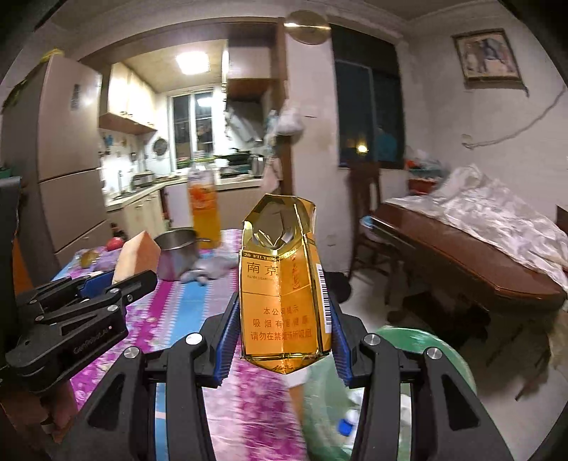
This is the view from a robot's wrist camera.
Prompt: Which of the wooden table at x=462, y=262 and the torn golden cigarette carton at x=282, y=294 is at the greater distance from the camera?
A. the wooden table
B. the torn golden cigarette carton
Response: A.

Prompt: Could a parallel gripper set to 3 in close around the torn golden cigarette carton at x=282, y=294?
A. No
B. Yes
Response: B.

